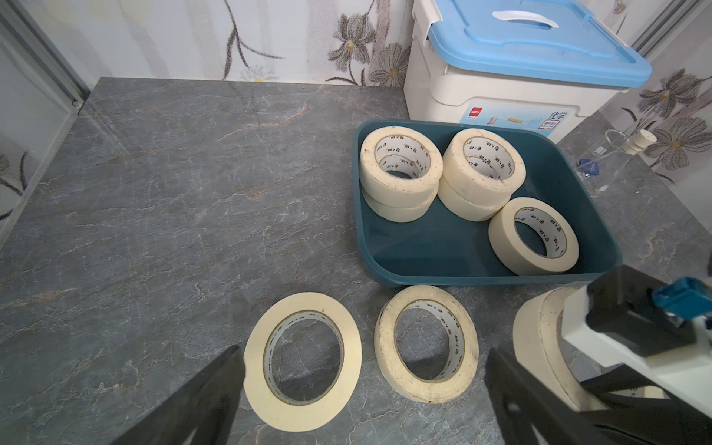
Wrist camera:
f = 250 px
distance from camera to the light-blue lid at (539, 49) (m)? 0.34 meters
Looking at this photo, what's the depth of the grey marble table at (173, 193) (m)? 0.36 meters
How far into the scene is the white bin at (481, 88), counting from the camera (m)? 0.36 meters
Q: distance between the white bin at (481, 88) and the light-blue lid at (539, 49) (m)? 0.09 meters
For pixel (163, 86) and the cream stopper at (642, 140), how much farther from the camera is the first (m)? 0.06 meters
